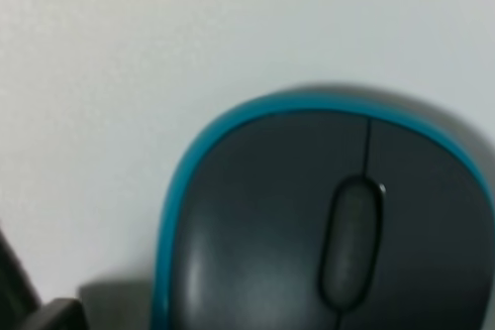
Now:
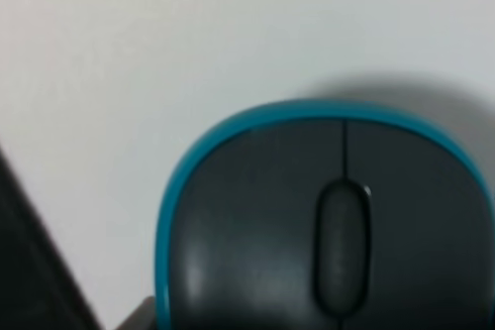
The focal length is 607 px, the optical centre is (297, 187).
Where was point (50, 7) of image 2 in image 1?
[28, 30]
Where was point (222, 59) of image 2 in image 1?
[223, 88]
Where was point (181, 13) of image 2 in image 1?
[177, 37]
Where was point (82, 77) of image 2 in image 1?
[65, 107]
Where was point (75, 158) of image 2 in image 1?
[57, 196]
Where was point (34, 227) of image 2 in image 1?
[13, 271]
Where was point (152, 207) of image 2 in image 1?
[143, 249]
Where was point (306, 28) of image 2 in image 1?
[318, 55]
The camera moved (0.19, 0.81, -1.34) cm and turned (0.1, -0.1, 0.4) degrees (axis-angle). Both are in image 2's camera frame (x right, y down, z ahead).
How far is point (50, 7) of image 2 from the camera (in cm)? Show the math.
Match in image 1: (28, 30)
Lens distortion: small
Without the rotation = (28, 30) rotated by (-0.1, 0.1, -0.4) degrees = (28, 33)
Parallax in y = 33 − 7 = 26 px
Pixels from centre = 33 − 187 = -154 px
Depth = (focal length × move down − pixels from centre × move ahead) ÷ parallax = (607 × 0.81 − (-154) × (-1.34)) ÷ 26 = (491.67 − 206.36) ÷ 26 = 285.31 ÷ 26 = 11.0 cm
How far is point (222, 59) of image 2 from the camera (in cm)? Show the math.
Match in image 1: (223, 88)
Lens distortion: small
Without the rotation = (223, 88) rotated by (-0.1, 0.1, -0.4) degrees = (223, 90)
Parallax in y = 90 − 59 = 31 px
Pixels from centre = 90 − 187 = -97 px
Depth = (focal length × move down − pixels from centre × move ahead) ÷ parallax = (607 × 0.81 − (-97) × (-1.34)) ÷ 31 = (491.67 − 129.98) ÷ 31 = 361.69 ÷ 31 = 11.7 cm
